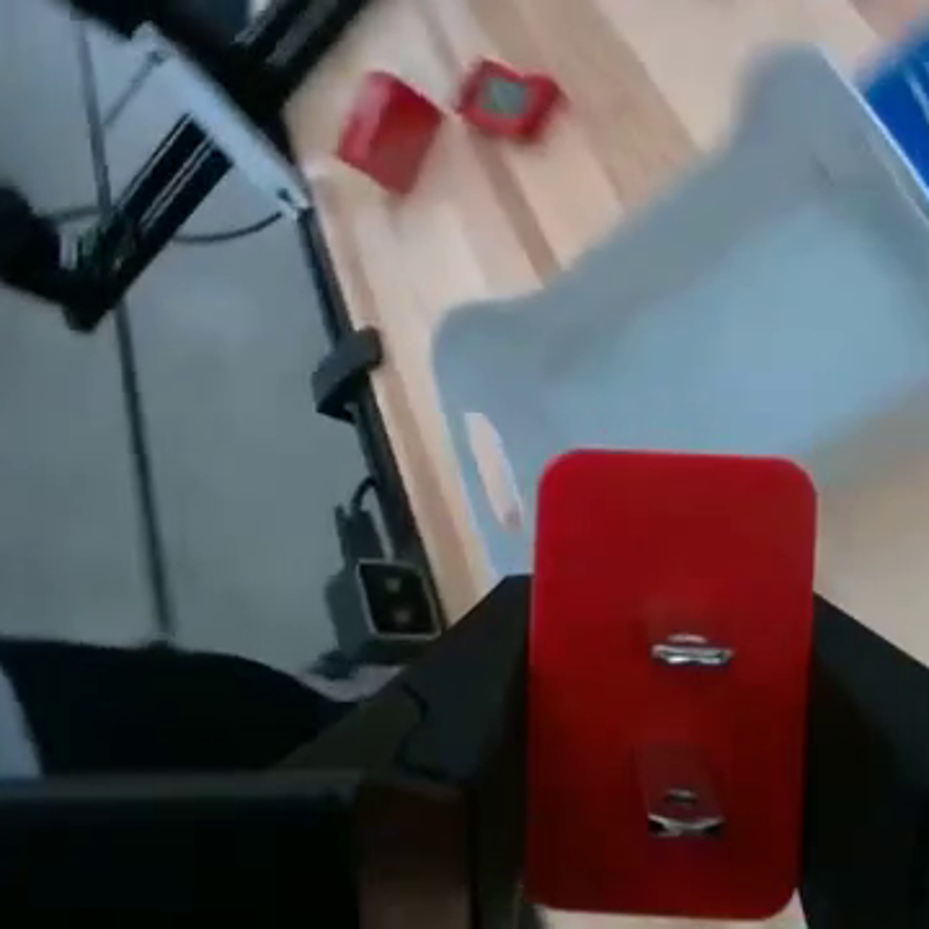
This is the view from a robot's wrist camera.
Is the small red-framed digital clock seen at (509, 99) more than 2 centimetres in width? yep
